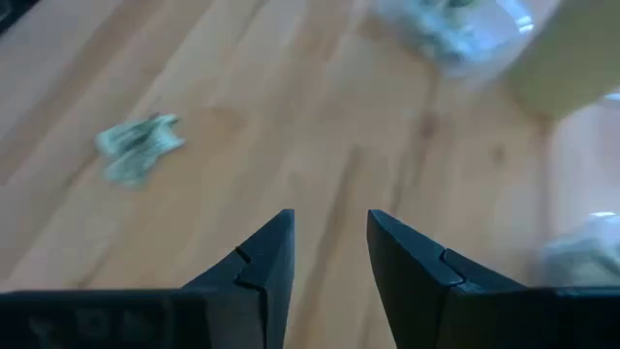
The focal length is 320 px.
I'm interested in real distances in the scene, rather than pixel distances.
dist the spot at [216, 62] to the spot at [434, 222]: 23cm.
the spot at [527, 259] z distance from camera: 24cm.
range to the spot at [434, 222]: 24cm.
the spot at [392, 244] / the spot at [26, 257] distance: 23cm.
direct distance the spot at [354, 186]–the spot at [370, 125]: 6cm.
